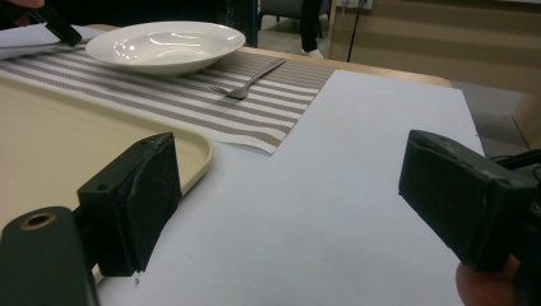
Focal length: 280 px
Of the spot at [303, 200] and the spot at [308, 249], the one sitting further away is the spot at [303, 200].
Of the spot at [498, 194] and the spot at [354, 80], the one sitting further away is the spot at [354, 80].
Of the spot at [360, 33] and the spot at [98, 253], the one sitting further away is the spot at [360, 33].
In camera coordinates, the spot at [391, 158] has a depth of 24 cm.
